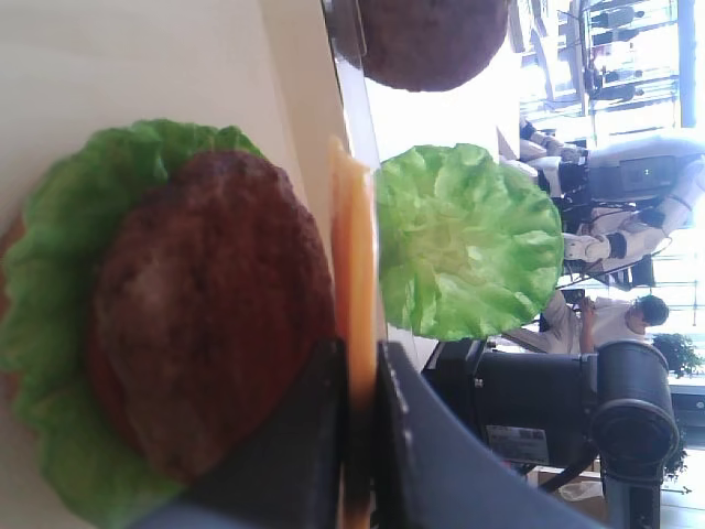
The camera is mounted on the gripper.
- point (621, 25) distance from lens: 3.12 meters.
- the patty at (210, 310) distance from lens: 0.13 meters.
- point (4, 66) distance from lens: 0.13 meters.
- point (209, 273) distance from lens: 0.13 meters.
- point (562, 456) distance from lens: 0.46 meters.
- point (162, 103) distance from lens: 0.18 meters.
